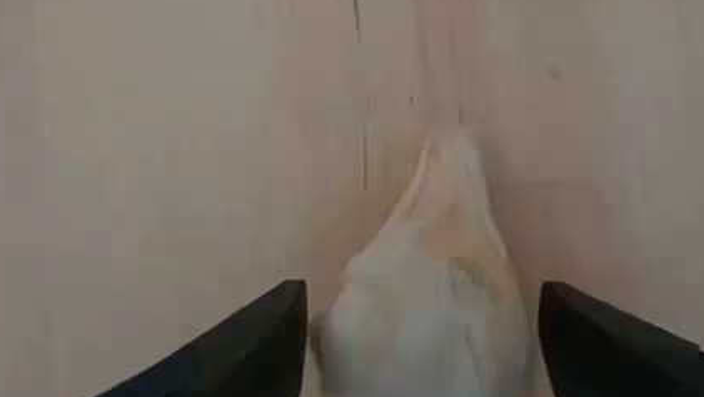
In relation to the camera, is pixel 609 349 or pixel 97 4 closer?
pixel 609 349

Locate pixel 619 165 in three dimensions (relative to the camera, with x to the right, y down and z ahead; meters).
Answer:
(0.062, -0.007, 0.121)

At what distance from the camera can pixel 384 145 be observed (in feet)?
0.414

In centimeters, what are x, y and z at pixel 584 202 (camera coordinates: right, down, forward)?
(5.3, 0.1, 12.1)

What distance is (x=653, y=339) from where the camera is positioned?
7.4 cm

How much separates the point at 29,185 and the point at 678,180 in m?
0.153

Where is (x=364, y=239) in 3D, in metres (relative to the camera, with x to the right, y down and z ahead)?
(0.003, 0.010, 0.125)

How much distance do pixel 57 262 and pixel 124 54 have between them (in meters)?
0.052

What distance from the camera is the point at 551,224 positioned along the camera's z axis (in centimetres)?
12.1

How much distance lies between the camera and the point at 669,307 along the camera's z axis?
117 mm

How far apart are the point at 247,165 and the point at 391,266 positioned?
0.169 ft

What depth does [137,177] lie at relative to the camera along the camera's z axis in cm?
13.1

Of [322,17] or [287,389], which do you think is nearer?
[287,389]

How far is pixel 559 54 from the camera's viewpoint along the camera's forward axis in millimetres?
124

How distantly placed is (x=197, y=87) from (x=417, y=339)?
0.268 ft

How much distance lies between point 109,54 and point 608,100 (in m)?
0.119

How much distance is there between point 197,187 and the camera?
13.0 centimetres

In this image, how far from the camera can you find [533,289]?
120 mm

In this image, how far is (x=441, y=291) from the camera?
0.089 m

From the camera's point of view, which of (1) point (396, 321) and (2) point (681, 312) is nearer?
(1) point (396, 321)

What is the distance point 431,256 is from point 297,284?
0.027 meters
